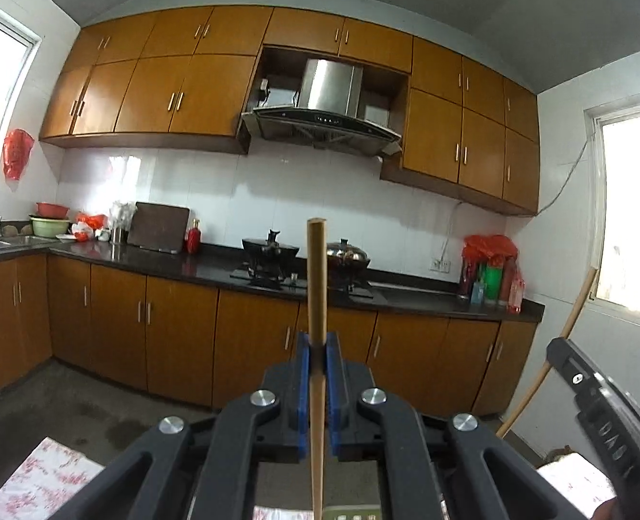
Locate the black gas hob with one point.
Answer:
[266, 279]

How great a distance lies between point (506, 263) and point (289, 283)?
1503 millimetres

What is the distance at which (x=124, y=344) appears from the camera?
4.136 ft

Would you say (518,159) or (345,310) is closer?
(345,310)

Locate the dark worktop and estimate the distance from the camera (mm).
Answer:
(164, 264), 1387 mm

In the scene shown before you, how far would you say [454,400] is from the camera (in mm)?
1491

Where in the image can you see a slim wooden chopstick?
(317, 285)

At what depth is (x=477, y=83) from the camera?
151.4 centimetres

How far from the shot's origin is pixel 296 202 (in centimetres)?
185.0

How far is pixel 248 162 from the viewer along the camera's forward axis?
1.798 meters

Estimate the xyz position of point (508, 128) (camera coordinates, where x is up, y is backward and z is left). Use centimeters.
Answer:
(90.4, -156.9, -128.8)

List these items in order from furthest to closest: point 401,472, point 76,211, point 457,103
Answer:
point 76,211
point 457,103
point 401,472

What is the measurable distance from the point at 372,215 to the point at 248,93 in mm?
1084

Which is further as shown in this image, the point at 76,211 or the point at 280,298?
the point at 76,211

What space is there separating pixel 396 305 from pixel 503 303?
951 mm

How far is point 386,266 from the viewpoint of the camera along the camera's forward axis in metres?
1.942

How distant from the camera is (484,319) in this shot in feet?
4.756

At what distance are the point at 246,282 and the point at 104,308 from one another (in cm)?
80.5

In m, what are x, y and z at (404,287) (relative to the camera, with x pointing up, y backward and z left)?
(-0.183, -1.933, -0.567)

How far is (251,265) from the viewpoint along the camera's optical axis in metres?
1.607
